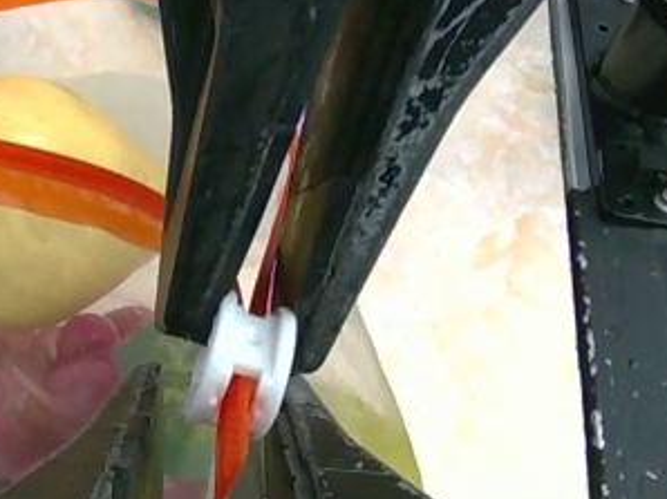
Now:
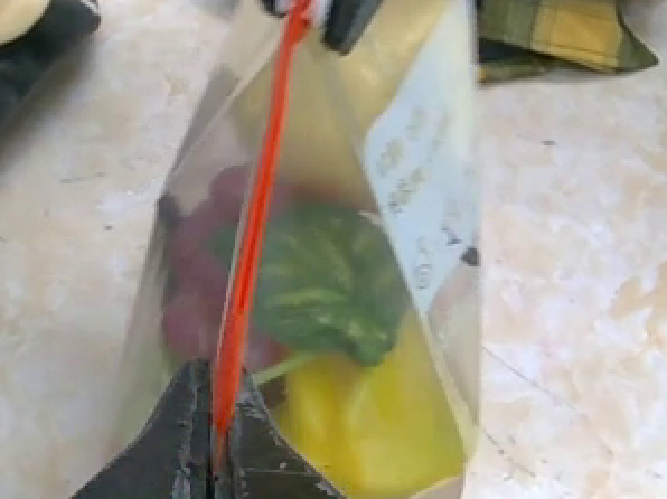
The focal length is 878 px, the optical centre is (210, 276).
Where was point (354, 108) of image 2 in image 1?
hidden
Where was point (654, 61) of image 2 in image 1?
hidden
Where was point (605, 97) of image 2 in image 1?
hidden
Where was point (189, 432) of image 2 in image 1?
on the gripper
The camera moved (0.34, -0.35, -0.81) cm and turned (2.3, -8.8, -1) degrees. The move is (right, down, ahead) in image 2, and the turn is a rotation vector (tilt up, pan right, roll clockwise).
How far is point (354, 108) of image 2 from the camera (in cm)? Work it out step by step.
Match in image 1: hidden, so can't triangulate
Estimated depth ≈ 19.8 cm
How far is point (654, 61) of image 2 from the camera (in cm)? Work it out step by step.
Match in image 1: hidden, so can't triangulate
Estimated depth ≈ 52.3 cm
